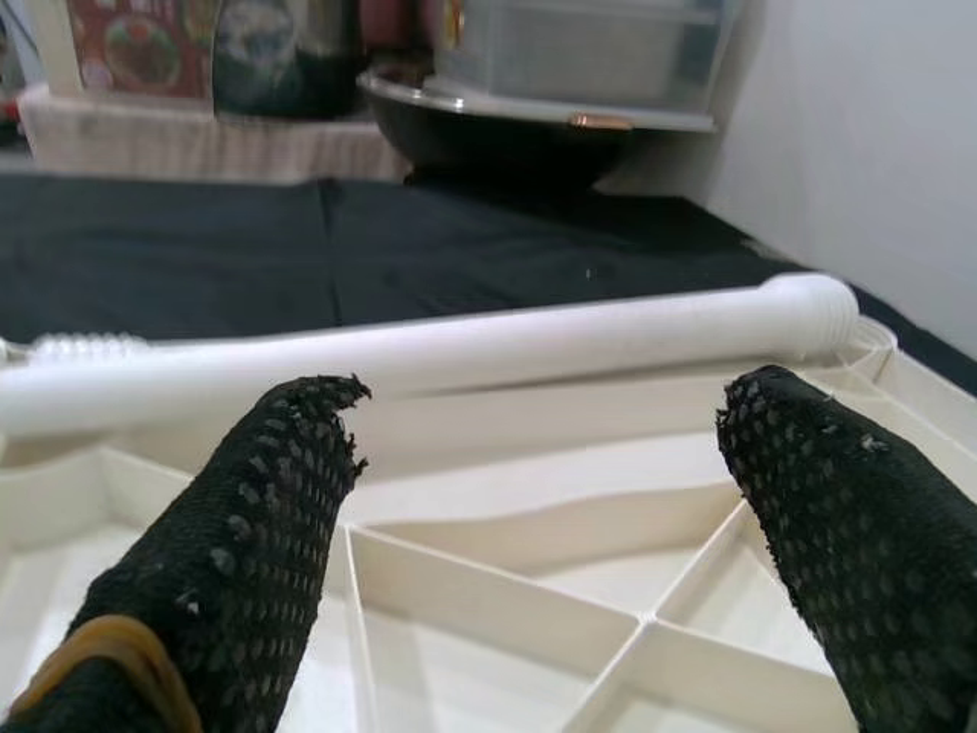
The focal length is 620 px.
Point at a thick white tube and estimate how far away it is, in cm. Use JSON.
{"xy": [791, 316], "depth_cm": 32.0}
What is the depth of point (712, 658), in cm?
18.2
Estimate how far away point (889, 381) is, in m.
0.350
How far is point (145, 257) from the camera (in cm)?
43.0
